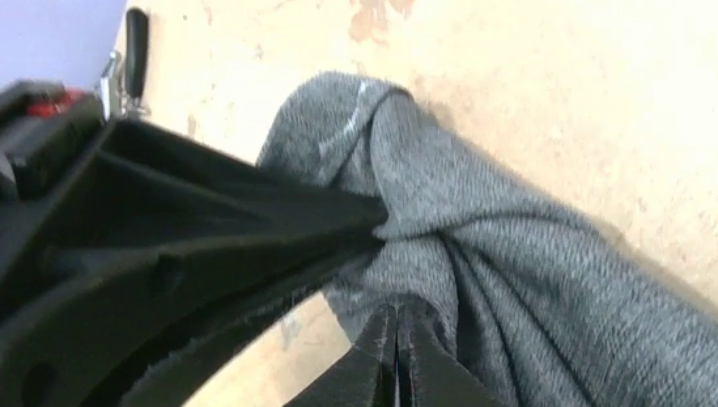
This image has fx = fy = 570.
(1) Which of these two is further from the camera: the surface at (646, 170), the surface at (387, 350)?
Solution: the surface at (646, 170)
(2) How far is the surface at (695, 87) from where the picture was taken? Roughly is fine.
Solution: about 5 inches
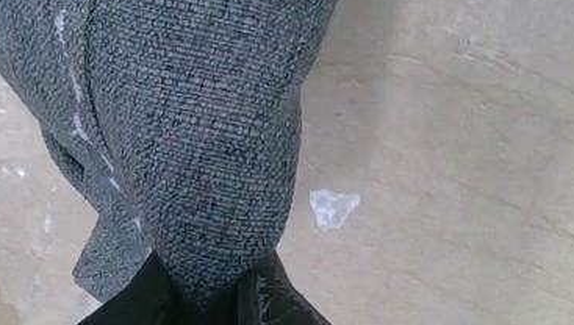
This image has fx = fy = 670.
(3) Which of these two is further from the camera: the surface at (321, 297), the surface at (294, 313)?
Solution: the surface at (321, 297)
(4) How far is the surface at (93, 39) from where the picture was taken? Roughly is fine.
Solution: about 4 inches
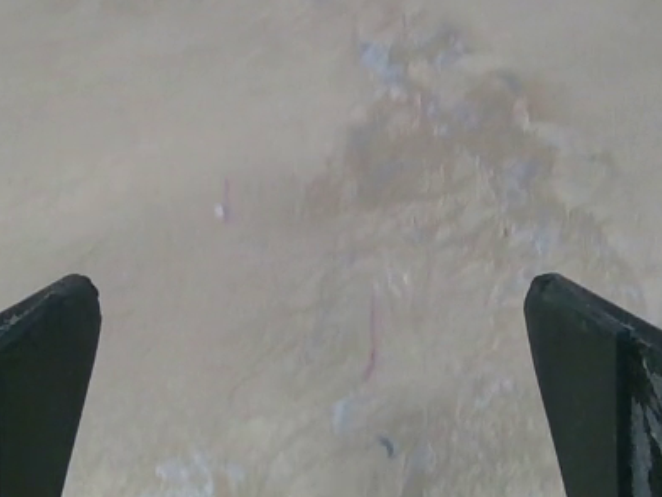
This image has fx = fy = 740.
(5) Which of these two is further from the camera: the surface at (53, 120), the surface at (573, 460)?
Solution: the surface at (53, 120)
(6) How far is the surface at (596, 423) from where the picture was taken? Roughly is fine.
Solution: about 5 inches
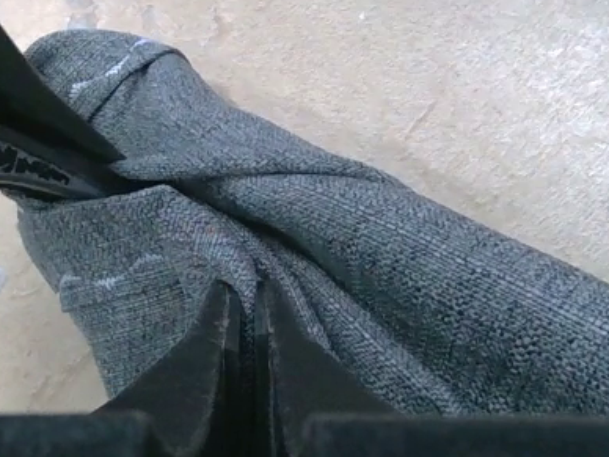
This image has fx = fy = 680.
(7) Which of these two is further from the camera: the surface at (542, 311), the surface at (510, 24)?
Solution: the surface at (510, 24)
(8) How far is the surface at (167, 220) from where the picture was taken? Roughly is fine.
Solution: about 6 inches
